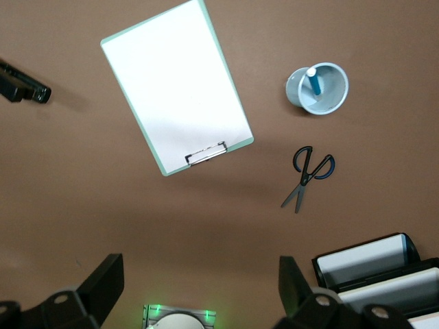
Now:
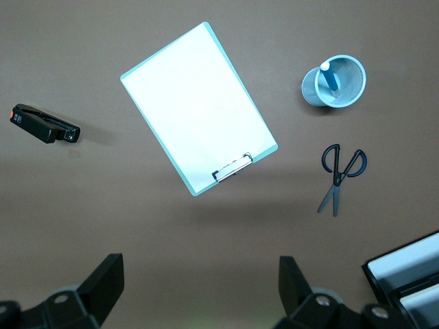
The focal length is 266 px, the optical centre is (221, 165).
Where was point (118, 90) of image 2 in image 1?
[97, 55]
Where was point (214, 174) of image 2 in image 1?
[187, 157]
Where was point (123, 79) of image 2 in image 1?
[103, 44]
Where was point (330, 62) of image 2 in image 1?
[317, 68]
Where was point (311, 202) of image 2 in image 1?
[277, 197]
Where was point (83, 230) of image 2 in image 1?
[46, 194]
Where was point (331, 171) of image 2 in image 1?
[300, 170]
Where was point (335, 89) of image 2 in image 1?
[318, 93]
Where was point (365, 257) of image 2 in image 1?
[318, 252]
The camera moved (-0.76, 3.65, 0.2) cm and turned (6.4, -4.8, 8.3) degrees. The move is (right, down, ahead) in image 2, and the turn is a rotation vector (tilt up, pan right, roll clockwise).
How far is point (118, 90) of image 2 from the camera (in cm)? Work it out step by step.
Match in image 1: (97, 55)
Lens distortion: small
With the camera's turn undone = (97, 55) rotated by (-6.4, 4.8, -8.3) degrees = (115, 107)
Shift in y = 107 - 90 = 17 px
Pixels from centre = 107 - 165 = -58 px
Depth = (focal length * move down - pixels from centre * move ahead) / shift = (266 * 3.65 - (-58) * 0.2) / 17 = (970.9 - (-11.6)) / 17 = 982.5 / 17 = 57.8 cm
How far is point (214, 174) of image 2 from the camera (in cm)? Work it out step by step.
Match in image 1: (187, 157)
Lens distortion: small
With the camera's turn undone = (187, 157) rotated by (-6.4, 4.8, -8.3) degrees = (211, 190)
Shift in y = 190 - 174 = 16 px
Pixels from centre = 190 - 165 = 25 px
Depth = (focal length * move down - pixels from centre * move ahead) / shift = (266 * 3.65 - 25 * 0.2) / 16 = (970.9 - 5) / 16 = 965.9 / 16 = 60.4 cm
